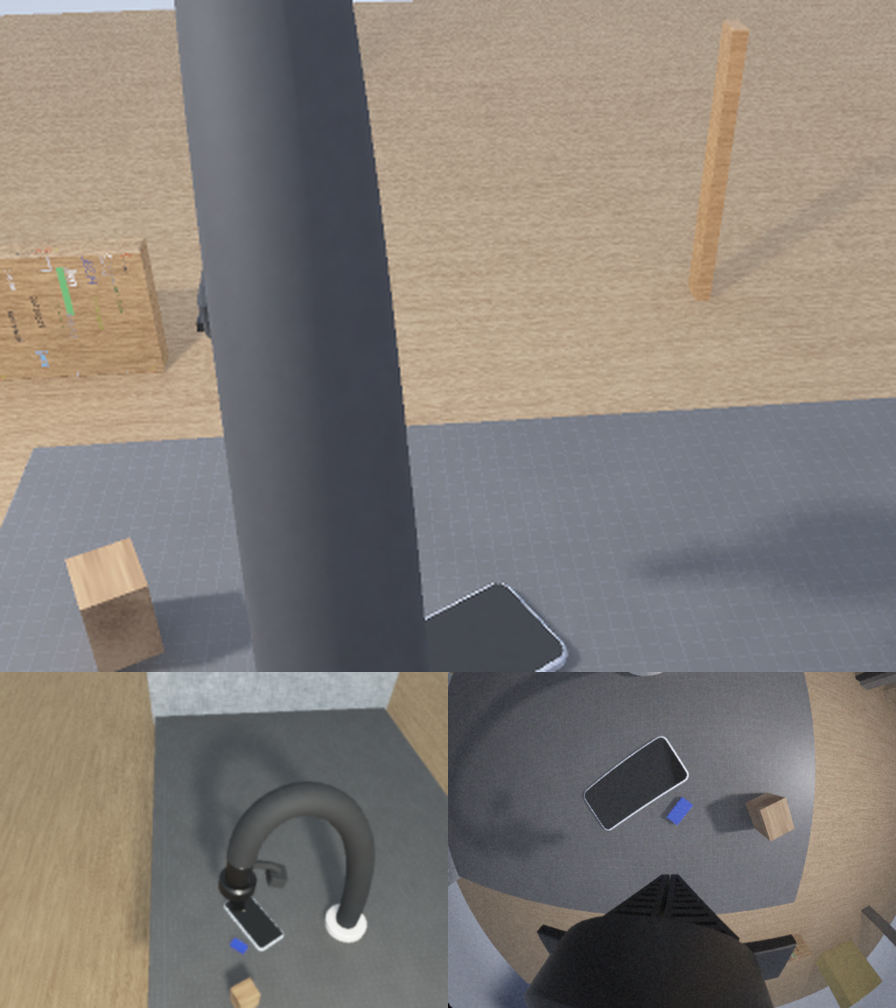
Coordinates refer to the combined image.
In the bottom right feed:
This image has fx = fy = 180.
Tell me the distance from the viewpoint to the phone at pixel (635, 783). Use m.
0.237 m

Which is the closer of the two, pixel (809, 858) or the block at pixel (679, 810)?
the block at pixel (679, 810)

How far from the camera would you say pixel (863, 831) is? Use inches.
39.7 in

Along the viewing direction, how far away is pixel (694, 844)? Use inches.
10.6 in

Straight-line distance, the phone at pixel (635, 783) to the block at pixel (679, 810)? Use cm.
7.1 cm

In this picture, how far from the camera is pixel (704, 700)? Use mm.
197 mm

